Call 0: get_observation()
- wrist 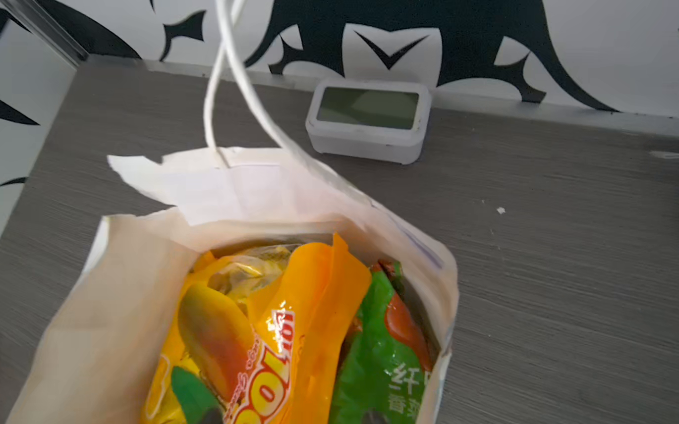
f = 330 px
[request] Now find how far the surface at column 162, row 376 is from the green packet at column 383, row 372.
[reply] 13.5 cm
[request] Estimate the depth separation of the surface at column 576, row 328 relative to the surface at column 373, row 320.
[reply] 15.8 cm
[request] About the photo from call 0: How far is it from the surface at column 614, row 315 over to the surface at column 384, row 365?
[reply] 28.2 cm
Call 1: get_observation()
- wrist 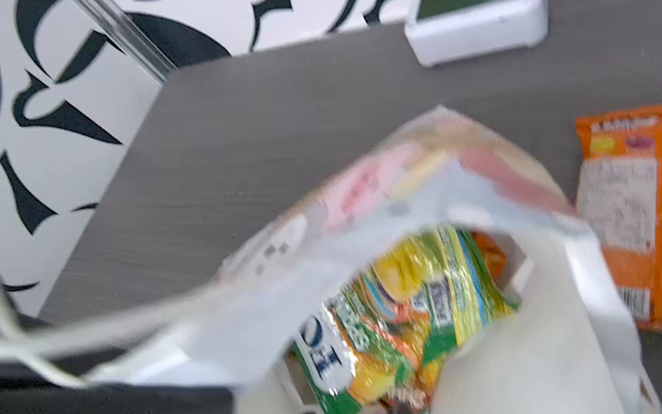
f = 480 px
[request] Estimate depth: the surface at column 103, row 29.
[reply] 77.8 cm
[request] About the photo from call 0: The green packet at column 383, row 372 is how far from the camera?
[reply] 18.2 cm
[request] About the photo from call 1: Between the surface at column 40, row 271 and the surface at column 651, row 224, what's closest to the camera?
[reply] the surface at column 651, row 224
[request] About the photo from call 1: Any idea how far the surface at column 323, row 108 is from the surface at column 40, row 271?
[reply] 48.3 cm
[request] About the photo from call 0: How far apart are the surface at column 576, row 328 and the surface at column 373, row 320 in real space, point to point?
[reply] 26.2 cm
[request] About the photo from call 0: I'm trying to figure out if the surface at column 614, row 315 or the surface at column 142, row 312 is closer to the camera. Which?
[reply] the surface at column 142, row 312
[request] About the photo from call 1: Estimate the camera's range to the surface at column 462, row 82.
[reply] 46.6 cm
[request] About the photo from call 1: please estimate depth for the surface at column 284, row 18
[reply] 67.4 cm
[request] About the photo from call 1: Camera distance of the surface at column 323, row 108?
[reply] 55.8 cm
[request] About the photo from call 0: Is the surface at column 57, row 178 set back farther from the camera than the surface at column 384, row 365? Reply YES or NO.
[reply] YES
